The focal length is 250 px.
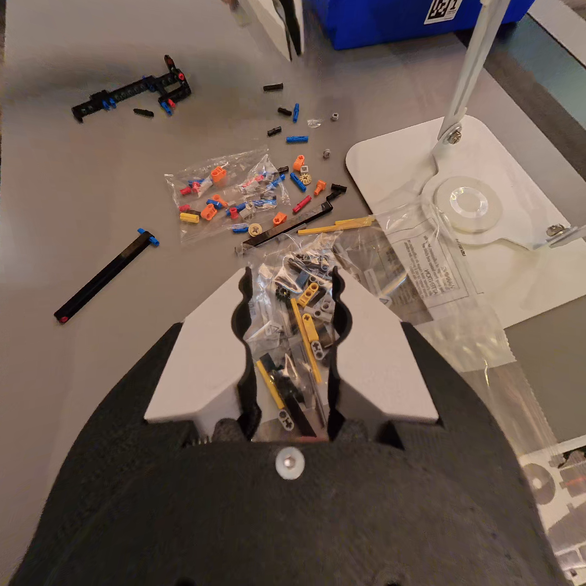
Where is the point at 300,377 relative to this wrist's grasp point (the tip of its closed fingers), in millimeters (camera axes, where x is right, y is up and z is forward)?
(5, -81, 40)

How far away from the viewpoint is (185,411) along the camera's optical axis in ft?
0.204

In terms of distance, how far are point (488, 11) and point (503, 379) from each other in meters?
0.244

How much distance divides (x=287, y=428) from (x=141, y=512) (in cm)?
15.1

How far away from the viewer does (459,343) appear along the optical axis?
0.585 ft

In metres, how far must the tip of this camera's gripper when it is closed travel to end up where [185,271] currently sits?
0.122

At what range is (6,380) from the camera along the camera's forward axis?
0.637 feet

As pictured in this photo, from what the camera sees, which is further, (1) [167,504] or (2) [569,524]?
(2) [569,524]

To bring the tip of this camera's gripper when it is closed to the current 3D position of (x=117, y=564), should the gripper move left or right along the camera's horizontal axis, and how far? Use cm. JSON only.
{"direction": "left", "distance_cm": 2.7}

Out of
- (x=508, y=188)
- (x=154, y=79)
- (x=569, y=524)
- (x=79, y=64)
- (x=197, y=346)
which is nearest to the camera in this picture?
(x=197, y=346)

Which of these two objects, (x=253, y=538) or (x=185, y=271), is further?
(x=185, y=271)

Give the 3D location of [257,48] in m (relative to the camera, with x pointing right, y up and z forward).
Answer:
(-0.047, 0.321, 0.323)

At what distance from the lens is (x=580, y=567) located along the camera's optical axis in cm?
15.7

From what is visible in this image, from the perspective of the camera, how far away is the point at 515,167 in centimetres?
25.5

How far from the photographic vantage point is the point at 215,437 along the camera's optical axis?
0.058 meters

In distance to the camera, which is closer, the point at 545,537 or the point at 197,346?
the point at 545,537

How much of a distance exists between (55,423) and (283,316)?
189 millimetres

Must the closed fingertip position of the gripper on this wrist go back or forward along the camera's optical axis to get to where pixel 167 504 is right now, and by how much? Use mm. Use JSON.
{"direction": "back", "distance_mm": 109}

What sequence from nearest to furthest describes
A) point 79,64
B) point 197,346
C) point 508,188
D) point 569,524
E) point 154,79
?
point 197,346, point 569,524, point 508,188, point 154,79, point 79,64

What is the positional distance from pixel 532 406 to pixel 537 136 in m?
0.289

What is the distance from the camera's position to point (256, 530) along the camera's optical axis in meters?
0.041

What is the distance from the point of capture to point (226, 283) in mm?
114

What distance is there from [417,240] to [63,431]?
31.1cm

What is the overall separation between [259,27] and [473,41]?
30.9 centimetres

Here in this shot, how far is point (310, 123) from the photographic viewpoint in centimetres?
28.2

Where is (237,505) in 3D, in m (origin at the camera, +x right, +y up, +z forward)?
(-0.010, -0.038, 0.044)

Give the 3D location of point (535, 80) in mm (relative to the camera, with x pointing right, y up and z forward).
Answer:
(298, 261, 302)
